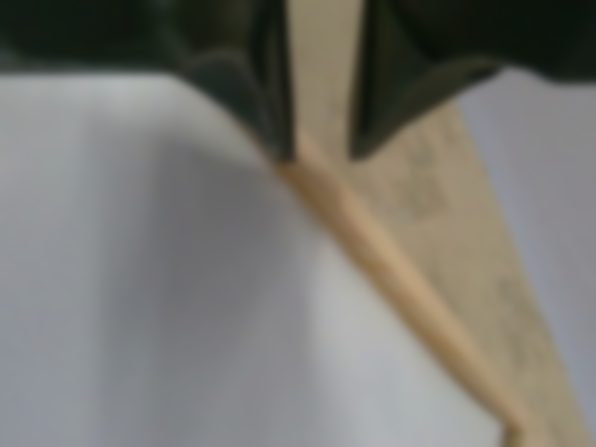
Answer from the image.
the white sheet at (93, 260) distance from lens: 11.4 cm
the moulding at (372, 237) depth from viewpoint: 17.9 cm
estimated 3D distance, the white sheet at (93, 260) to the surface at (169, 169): 4.3 cm
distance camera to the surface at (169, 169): 14.2 cm
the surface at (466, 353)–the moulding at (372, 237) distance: 7.2 cm
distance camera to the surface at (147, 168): 13.7 cm
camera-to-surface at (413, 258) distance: 20.6 cm
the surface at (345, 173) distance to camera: 20.1 cm
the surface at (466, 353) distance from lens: 18.7 cm
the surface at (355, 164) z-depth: 21.0 cm
